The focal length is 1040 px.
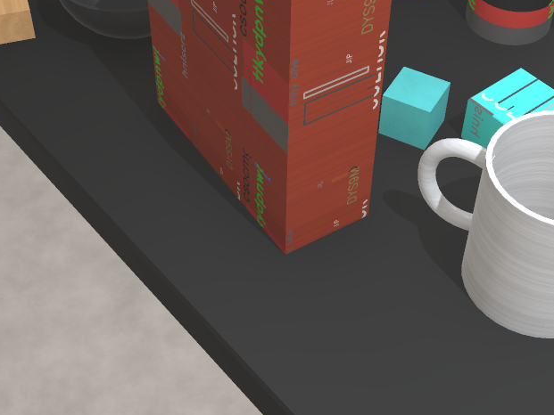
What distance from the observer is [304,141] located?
53.7 cm

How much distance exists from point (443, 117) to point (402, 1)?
0.13m

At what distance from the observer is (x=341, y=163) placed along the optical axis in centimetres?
56.8

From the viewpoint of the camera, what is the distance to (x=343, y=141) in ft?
1.82

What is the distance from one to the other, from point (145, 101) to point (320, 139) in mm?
183

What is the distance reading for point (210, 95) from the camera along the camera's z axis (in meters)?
0.60

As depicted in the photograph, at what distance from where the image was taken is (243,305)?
571 millimetres

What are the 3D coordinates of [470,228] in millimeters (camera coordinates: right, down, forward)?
(105, 11, 565)

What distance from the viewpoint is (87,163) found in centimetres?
64.5

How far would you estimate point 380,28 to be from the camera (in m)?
0.51

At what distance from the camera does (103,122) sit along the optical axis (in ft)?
2.20

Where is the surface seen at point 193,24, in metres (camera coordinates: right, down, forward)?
(-0.047, -0.102, 0.577)

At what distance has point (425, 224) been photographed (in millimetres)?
613

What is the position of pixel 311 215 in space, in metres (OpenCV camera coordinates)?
(0.020, 0.004, 0.584)
